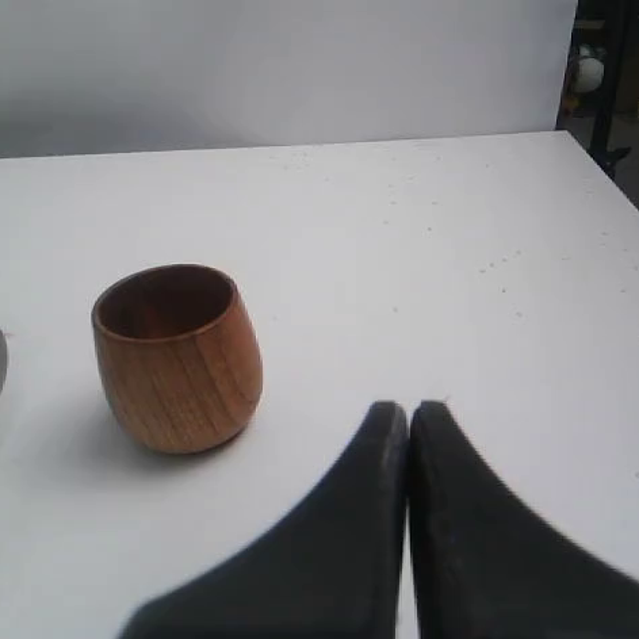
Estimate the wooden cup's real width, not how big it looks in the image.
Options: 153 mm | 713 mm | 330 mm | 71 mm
71 mm
